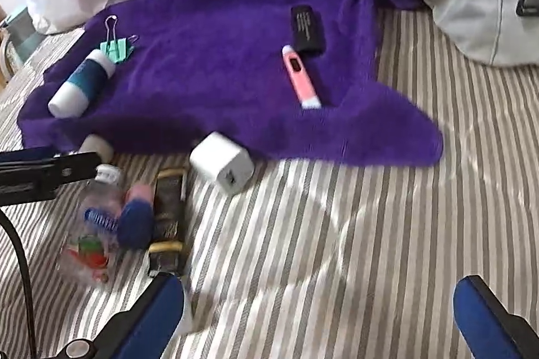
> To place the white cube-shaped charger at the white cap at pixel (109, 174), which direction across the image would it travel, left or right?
left
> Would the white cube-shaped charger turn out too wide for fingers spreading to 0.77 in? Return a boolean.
true
